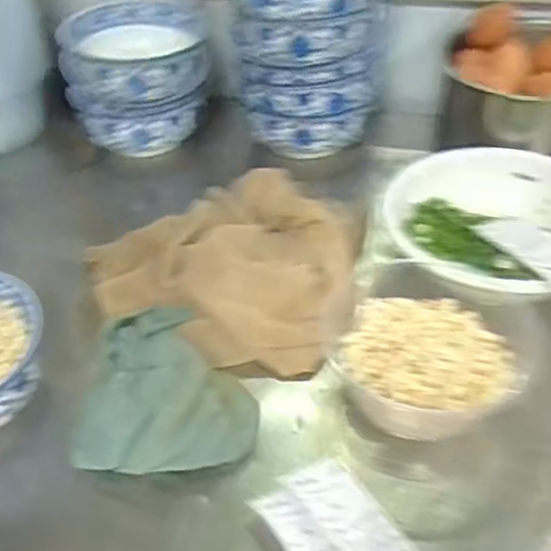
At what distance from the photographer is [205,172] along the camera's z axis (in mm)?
950

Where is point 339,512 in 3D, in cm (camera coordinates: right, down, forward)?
(4.8, 18.0, 51.9)

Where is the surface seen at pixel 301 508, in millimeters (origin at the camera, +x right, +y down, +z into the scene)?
(20, 176, 515)

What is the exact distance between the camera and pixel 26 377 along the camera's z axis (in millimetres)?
545

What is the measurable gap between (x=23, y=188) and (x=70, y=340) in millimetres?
487

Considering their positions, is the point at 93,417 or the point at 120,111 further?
the point at 120,111

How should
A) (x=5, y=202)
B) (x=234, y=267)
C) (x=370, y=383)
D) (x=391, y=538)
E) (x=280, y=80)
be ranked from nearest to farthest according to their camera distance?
(x=391, y=538), (x=370, y=383), (x=234, y=267), (x=280, y=80), (x=5, y=202)

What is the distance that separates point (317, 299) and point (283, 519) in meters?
0.213

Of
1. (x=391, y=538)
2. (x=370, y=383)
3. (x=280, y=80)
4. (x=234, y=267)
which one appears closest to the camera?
(x=391, y=538)

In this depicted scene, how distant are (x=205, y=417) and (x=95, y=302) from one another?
21.5 centimetres

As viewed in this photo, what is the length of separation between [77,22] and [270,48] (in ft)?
0.789

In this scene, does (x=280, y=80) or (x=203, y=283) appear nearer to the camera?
(x=203, y=283)

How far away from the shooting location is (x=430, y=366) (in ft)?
1.878

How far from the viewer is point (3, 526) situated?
52.5 cm

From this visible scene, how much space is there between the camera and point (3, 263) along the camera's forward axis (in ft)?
3.410

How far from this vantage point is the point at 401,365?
576mm

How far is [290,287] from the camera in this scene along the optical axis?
64.1cm

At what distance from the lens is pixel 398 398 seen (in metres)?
0.560

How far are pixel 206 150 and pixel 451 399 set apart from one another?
0.532m

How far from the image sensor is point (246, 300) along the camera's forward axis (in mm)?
634

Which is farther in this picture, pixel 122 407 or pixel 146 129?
pixel 146 129

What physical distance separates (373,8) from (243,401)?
0.459m

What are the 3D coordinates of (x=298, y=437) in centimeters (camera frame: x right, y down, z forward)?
(1.9, 13.6, 57.6)
